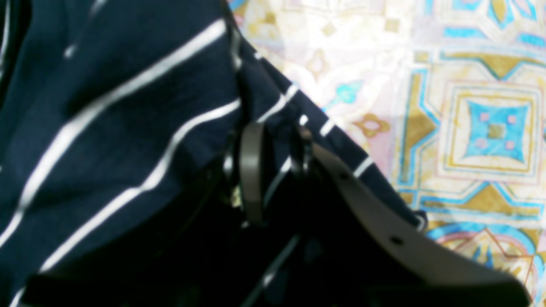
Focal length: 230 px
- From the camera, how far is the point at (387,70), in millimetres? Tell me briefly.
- Looking through the camera, the point at (387,70) is about 123 millimetres away.
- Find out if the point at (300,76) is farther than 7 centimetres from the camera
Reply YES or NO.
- YES
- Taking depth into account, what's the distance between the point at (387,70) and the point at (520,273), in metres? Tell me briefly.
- The point at (387,70) and the point at (520,273) sit about 0.119 metres from each other.
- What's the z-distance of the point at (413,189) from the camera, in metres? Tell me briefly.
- The range from the camera to the point at (413,189) is 0.119 metres.
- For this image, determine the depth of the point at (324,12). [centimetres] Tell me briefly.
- Looking through the camera, the point at (324,12) is about 12.9 centimetres away.
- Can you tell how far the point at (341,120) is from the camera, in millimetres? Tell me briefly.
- The depth of the point at (341,120) is 125 millimetres.
